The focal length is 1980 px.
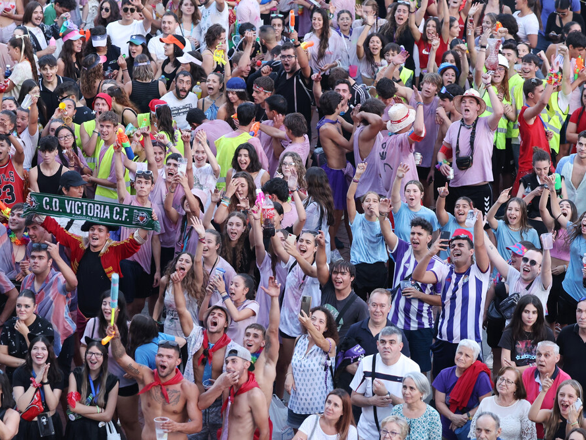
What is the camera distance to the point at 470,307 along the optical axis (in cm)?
1665

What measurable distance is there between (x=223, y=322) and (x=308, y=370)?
95cm

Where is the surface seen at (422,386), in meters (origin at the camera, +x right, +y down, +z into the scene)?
(0.96, 1.22, 14.54)

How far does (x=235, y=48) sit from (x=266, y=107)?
14.0 ft

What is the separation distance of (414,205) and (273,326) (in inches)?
136

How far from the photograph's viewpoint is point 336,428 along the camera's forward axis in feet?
48.6

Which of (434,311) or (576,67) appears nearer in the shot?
(434,311)

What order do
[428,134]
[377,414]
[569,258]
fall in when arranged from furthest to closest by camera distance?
[428,134]
[569,258]
[377,414]

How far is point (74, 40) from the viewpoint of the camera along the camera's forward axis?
2404 centimetres

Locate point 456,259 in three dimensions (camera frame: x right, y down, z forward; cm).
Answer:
(140, 34, 1688)

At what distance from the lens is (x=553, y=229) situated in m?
19.1

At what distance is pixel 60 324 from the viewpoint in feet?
56.8

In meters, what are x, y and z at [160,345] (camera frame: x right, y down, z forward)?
(-1.04, 0.99, 15.57)

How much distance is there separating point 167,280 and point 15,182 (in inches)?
133

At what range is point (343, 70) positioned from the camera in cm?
2266

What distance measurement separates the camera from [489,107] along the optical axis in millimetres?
22774

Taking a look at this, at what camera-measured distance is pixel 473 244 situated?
56.2 ft

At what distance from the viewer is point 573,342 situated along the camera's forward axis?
16.1 meters

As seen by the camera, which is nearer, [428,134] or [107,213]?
[107,213]

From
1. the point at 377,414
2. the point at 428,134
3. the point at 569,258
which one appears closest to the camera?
the point at 377,414

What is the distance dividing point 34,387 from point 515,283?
4.26 meters

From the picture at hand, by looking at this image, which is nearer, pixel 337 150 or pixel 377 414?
pixel 377 414

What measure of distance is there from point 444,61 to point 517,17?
13.7ft
